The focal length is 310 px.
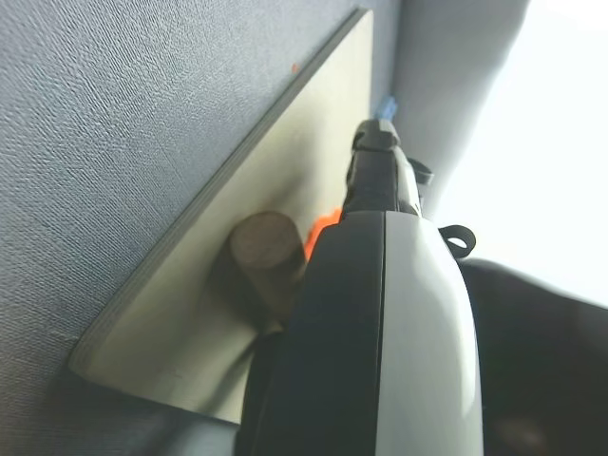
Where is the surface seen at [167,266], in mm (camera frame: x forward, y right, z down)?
(98, -49, 7)

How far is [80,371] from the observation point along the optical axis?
0.272ft

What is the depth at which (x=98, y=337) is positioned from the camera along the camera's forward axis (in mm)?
85

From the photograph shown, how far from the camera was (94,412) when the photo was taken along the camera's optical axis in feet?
0.310

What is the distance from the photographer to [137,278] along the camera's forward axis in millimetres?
93

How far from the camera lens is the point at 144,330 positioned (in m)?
0.098

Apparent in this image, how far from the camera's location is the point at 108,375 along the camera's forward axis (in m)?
0.090

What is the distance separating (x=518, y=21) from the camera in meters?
0.230

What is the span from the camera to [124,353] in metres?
0.093

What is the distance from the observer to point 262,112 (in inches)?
4.92
